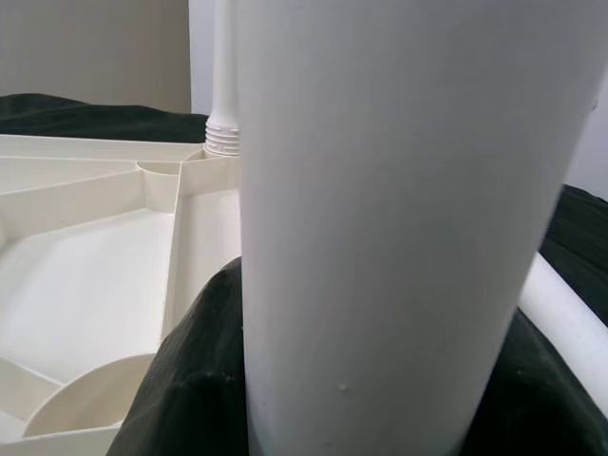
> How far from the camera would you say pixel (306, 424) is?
55 mm.
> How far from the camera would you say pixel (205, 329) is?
62 mm.
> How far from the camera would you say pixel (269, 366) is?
55 mm.
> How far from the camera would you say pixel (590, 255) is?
403 mm.
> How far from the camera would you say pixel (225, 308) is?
66 mm.
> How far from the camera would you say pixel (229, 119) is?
410 mm.
